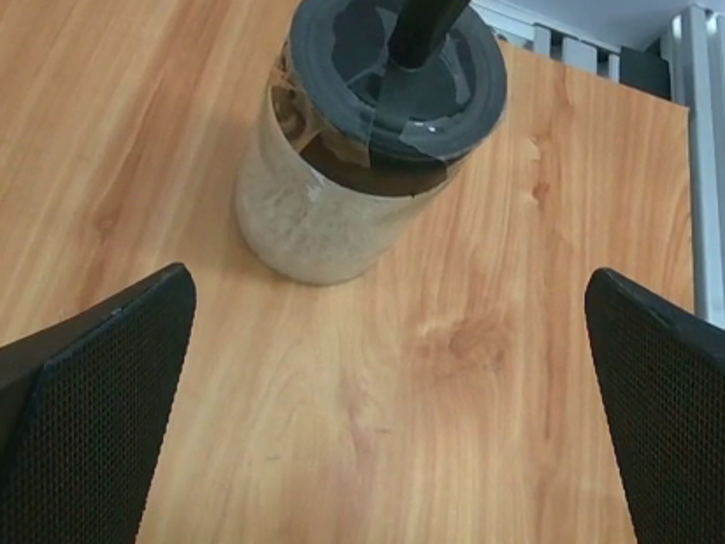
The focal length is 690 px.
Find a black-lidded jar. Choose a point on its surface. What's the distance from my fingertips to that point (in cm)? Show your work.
Where the fingertips would meet: at (387, 294), depth ~ 14.9 cm
Black-lidded jar: at (387, 88), depth ~ 17.5 cm
Forward = object depth - fingertip depth = 17.5 - 14.9 = 2.6 cm
Right of the fingertips ~ 0.0 cm
Down from the fingertips ~ -4.9 cm
Straight-line distance = sqrt(forward**2 + right**2 + down**2) = sqrt(2.6**2 + 0.0**2 + (-4.9)**2) = 5.5 cm
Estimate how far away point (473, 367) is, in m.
0.27
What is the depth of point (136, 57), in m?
0.28
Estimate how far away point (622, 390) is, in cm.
12.7
